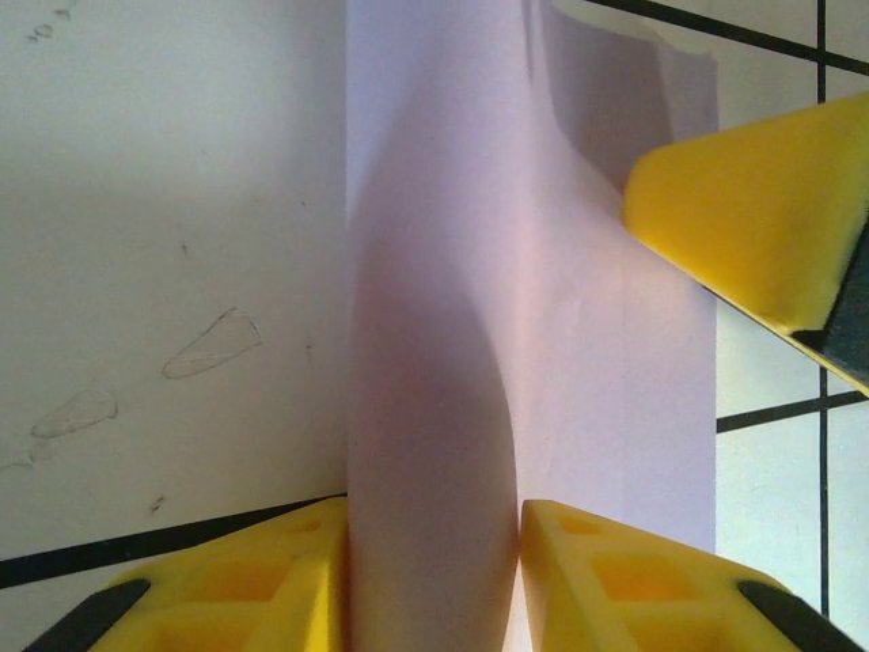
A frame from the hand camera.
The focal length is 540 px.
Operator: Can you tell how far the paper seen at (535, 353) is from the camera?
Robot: I'd estimate 0.107 metres.
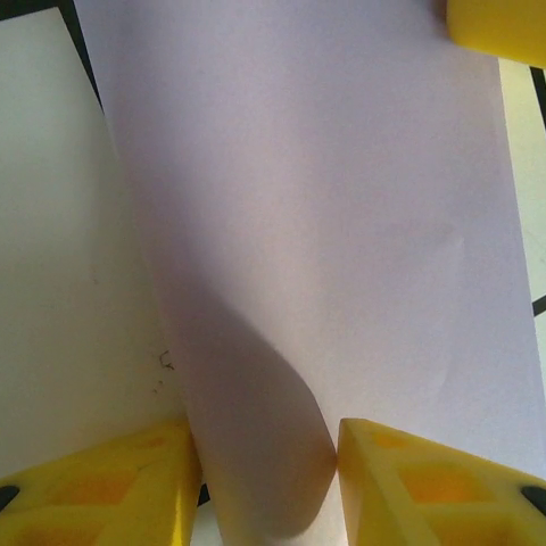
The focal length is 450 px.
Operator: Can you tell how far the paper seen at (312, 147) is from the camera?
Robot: I'd estimate 0.095 metres.
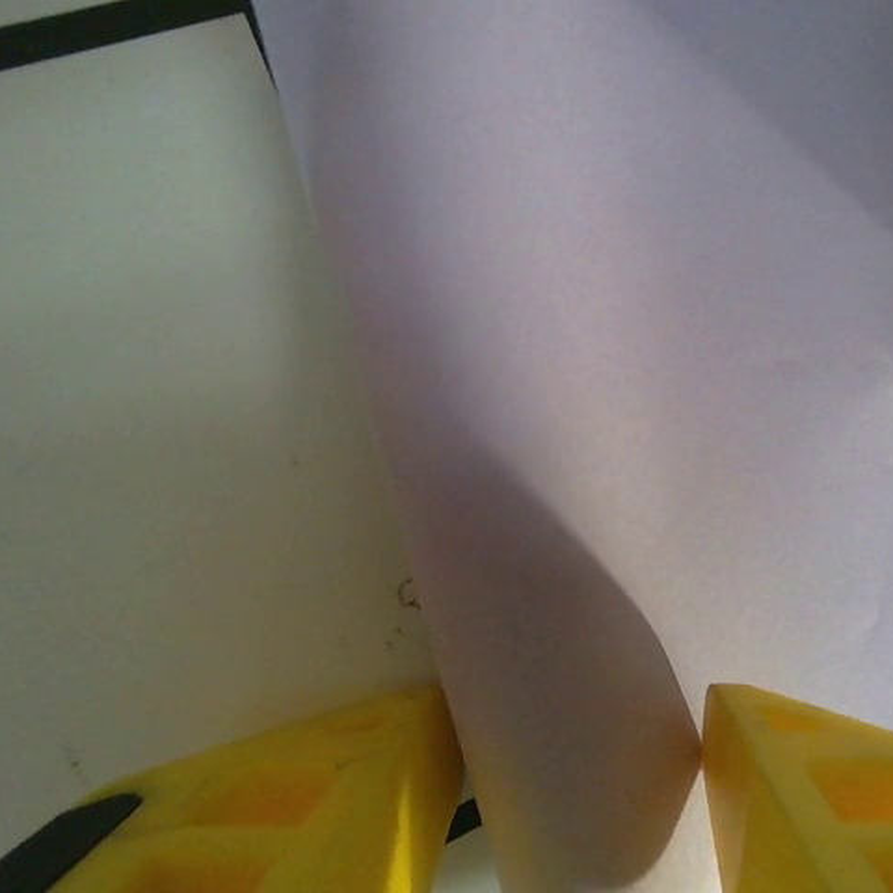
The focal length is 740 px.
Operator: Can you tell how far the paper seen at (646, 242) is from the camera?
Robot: I'd estimate 0.094 metres.
